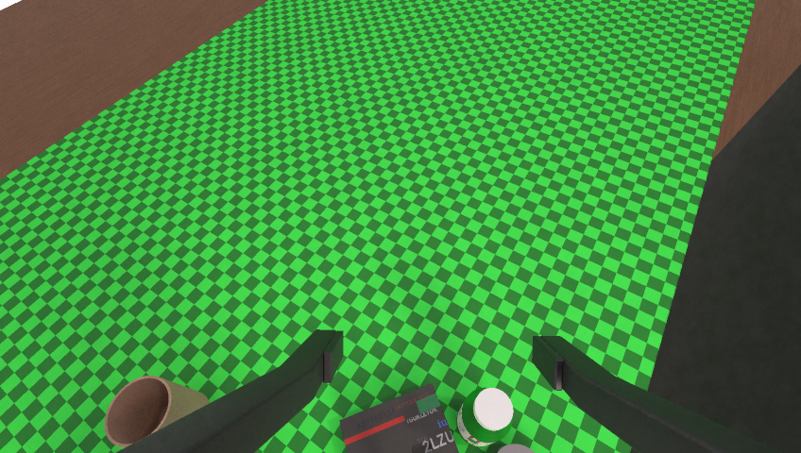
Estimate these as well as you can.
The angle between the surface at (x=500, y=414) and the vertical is 90°.
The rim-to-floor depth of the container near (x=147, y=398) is 8 centimetres.
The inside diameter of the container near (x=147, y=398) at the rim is 6 centimetres.
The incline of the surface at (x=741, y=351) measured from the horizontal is 90°.
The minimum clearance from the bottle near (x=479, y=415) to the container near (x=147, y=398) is 28 centimetres.
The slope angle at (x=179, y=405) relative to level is 89°.
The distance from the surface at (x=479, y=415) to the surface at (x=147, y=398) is 35 centimetres.
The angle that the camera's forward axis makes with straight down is 33°.
